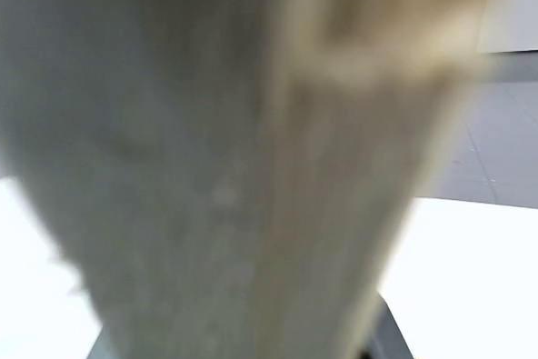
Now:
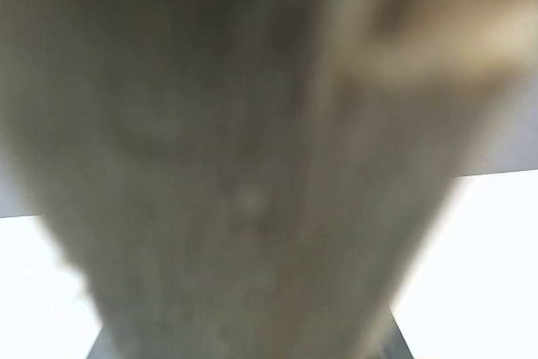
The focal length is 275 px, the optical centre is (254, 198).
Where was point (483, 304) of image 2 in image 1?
[516, 354]
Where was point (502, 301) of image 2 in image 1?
[537, 356]
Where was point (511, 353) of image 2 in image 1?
out of view
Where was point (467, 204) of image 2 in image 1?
out of view
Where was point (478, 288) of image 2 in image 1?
[516, 338]
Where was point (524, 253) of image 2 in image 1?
out of view
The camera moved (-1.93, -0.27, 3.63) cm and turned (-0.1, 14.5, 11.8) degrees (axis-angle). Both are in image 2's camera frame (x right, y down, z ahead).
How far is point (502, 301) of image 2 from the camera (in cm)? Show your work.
Same point in image 1: (537, 356)
Lens distortion: too large to triangulate
Depth by eye ≈ 21.8 cm
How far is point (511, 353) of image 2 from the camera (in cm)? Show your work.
Same point in image 1: out of view, so can't triangulate
Depth by eye ≈ 18.7 cm
